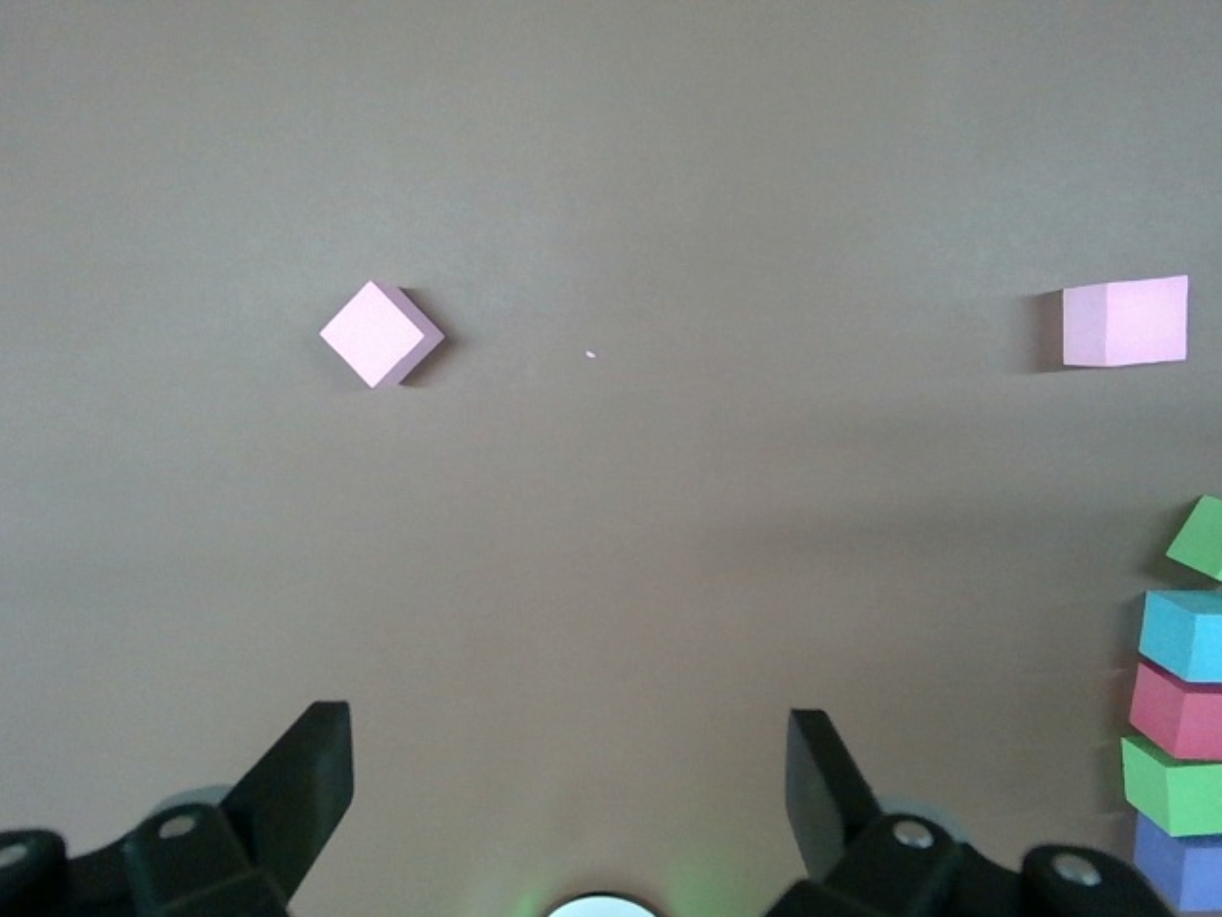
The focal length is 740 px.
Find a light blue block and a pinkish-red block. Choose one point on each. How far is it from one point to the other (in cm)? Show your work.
Light blue block: at (1180, 625), depth ≈ 60.7 cm
Pinkish-red block: at (1177, 711), depth ≈ 61.1 cm
Offset in the image plane ≈ 7.2 cm
Depth offset = 61.1 - 60.7 = 0.4 cm
Total distance = sqrt(offset in the image plane^2 + depth offset^2) = sqrt(7.2^2 + 0.4^2) = 7.2 cm
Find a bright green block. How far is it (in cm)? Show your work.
Location: (1177, 793)
Opposite edges: (1172, 757), (1172, 835)
Size in the image = 835 - 757 = 78 px
Physical size ≈ 6.7 cm
Depth = focal length * physical size / size in the image = 740 * 6.7 / 78 = 63.6 cm
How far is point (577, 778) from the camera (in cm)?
69.9
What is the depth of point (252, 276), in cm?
63.4
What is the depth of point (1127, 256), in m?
0.603
